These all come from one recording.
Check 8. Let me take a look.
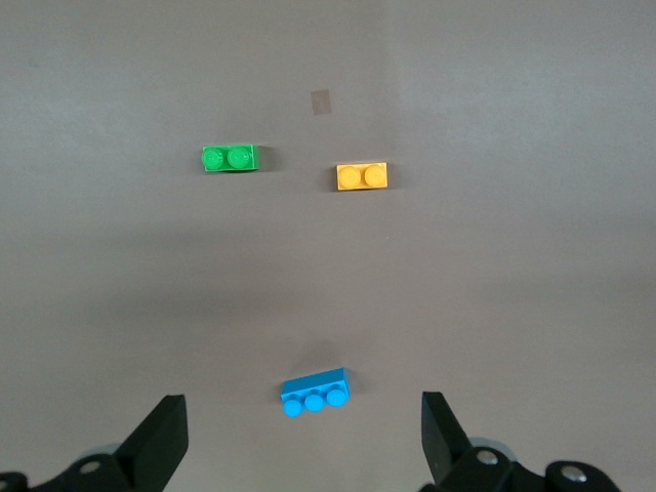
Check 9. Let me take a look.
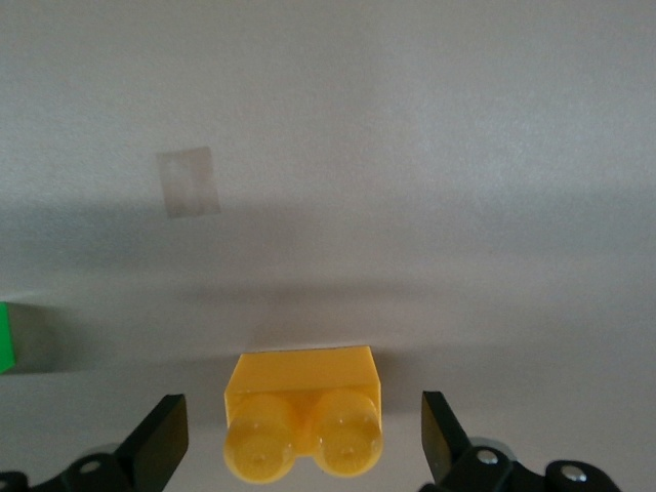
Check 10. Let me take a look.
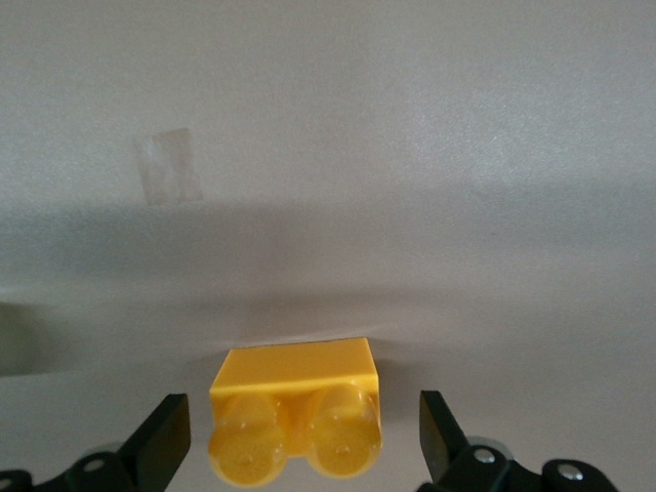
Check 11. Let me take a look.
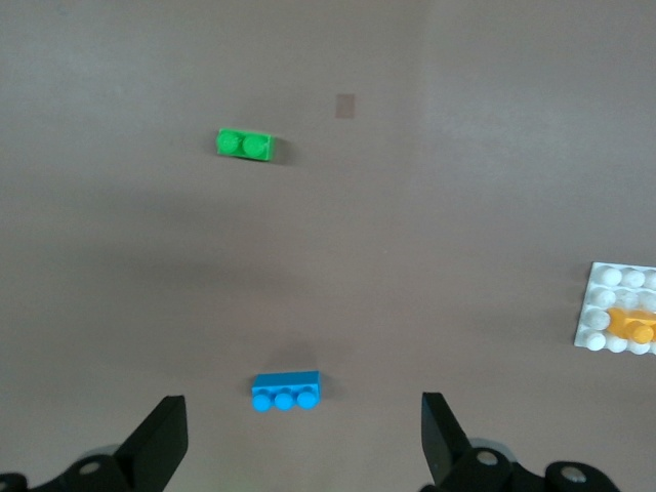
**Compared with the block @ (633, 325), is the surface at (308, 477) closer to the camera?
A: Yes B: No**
B: No

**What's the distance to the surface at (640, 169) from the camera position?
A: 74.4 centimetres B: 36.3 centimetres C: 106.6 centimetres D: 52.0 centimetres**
D: 52.0 centimetres

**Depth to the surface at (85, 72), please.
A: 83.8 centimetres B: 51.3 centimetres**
B: 51.3 centimetres

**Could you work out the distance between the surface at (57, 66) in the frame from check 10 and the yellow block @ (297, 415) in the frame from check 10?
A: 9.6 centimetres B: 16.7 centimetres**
B: 16.7 centimetres

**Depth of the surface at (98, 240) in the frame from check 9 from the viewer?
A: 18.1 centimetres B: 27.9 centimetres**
A: 18.1 centimetres

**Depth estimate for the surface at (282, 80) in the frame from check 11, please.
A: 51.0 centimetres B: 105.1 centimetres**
A: 51.0 centimetres

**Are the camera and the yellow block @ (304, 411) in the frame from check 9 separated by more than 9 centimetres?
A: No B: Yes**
B: Yes

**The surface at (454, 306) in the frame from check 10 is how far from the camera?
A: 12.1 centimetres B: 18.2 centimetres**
B: 18.2 centimetres

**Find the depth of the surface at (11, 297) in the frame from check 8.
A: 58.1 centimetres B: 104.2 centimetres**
A: 58.1 centimetres

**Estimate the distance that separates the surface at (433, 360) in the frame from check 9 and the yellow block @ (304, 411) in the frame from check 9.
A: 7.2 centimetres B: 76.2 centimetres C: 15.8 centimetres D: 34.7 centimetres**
A: 7.2 centimetres

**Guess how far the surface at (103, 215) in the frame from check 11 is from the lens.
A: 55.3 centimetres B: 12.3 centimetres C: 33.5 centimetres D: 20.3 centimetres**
A: 55.3 centimetres

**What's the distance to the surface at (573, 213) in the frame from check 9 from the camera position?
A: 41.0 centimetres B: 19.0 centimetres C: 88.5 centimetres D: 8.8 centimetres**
B: 19.0 centimetres

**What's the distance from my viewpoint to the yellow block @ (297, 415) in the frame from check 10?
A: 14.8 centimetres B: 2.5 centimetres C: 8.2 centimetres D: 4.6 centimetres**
A: 14.8 centimetres

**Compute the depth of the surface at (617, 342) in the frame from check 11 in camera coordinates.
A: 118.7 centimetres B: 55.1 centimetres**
B: 55.1 centimetres

